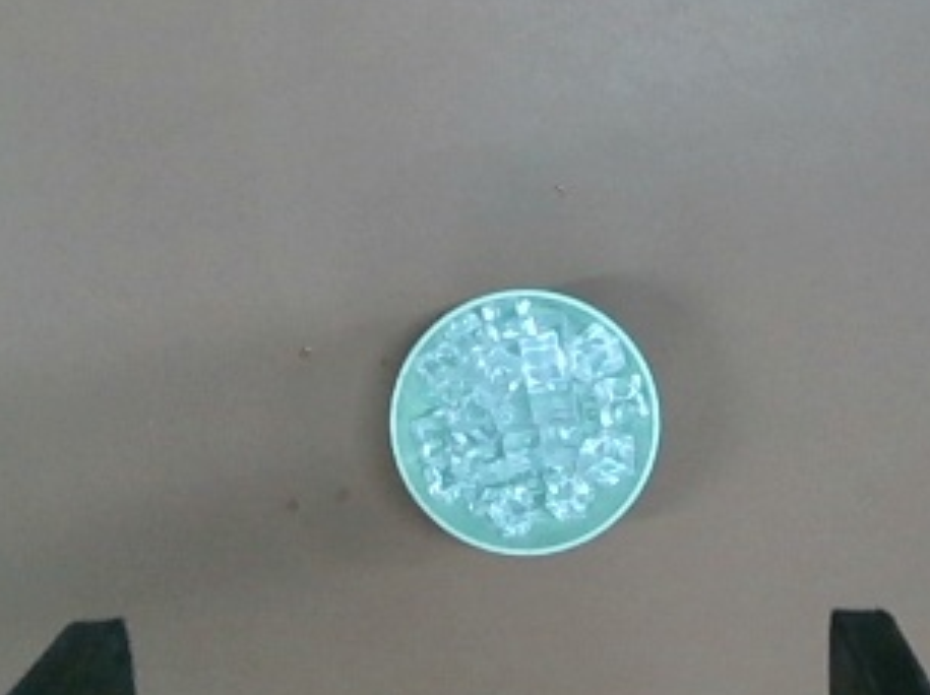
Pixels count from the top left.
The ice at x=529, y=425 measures 11.6 cm across.
